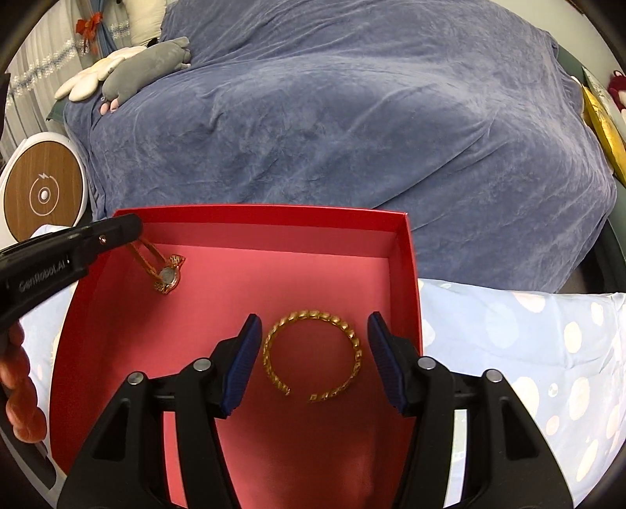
how far behind the spot at (124, 306), depth-wise, is the spot at (362, 117)? Reply in plain English.
Depth-wise, the spot at (362, 117) exceeds the spot at (124, 306) by 29.7 cm.
I'd like to know which is nearer the camera: the spot at (245, 247) or the spot at (449, 159). Reply in plain English.
Between the spot at (245, 247) and the spot at (449, 159), the one closer to the camera is the spot at (245, 247).
Which is more close to camera, the spot at (236, 433) or the spot at (418, 91)? Reply in plain English.
The nearer to the camera, of the spot at (236, 433) and the spot at (418, 91), is the spot at (236, 433).
How far does the spot at (287, 364) lie from the point of view of this shot? Reply in plain English.
Along the camera's viewing axis, the spot at (287, 364) is 13.7 cm out.
For the log: distance between the spot at (362, 117) and the spot at (449, 159)? Reply in plain English.
The spot at (362, 117) and the spot at (449, 159) are 22.3 cm apart.
How much is the distance from the spot at (245, 247) to the spot at (287, 364)? Reply in plain English.
The spot at (245, 247) and the spot at (287, 364) sit about 9.5 cm from each other.
